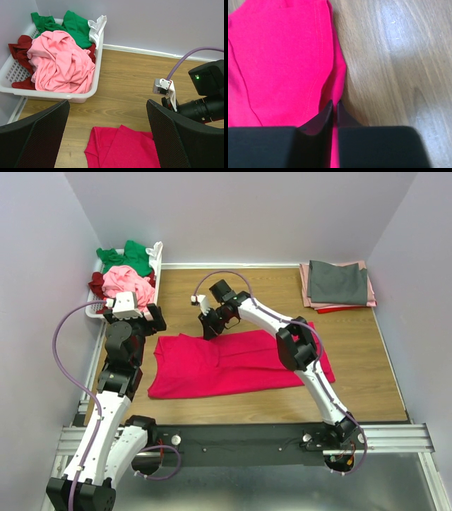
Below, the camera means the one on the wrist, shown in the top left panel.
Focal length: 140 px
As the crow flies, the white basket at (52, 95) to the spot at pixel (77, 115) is 4.6 inches.
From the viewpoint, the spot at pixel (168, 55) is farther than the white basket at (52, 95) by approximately 12.4 inches.
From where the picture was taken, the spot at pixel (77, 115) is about 16.9 inches away.
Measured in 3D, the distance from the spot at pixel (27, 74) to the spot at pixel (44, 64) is 4.6 inches.
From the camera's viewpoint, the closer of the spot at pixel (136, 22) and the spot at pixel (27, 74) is the spot at pixel (27, 74).
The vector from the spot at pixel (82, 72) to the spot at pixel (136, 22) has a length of 12.9 inches.
